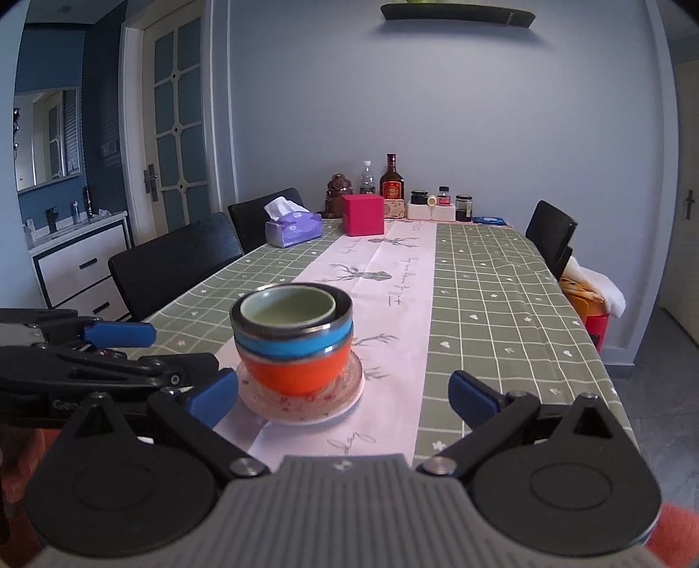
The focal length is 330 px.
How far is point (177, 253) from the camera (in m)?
0.69
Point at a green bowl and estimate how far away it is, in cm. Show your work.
Position in the image: (295, 306)
Edge pixels: (240, 309), (335, 304)
Apparent size = √((335 − 240)² + (309 − 304)²) = 95 px
Real size ≈ 9.8 cm
Depth = focal length × real size / apparent size = 330 × 9.8 / 95 = 34.0 cm
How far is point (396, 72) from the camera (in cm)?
108.0
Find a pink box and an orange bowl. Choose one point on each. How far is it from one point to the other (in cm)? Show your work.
Pink box: at (362, 217), depth ≈ 98.4 cm
Orange bowl: at (302, 377), depth ≈ 30.6 cm
Gap across the image ≈ 32.8 cm
Depth gap = 98.4 − 30.6 = 67.8 cm
Distance = √(gap across the image² + depth gap²) = √(32.8² + 67.8²) = 75.3 cm
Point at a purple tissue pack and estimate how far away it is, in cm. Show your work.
Position in the image: (295, 227)
Edge pixels: (265, 236), (321, 220)
Apparent size = √((321 − 265)² + (236 − 220)²) = 58 px
Real size ≈ 17.6 cm
Depth = focal length × real size / apparent size = 330 × 17.6 / 58 = 100.1 cm
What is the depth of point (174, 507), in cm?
4.1
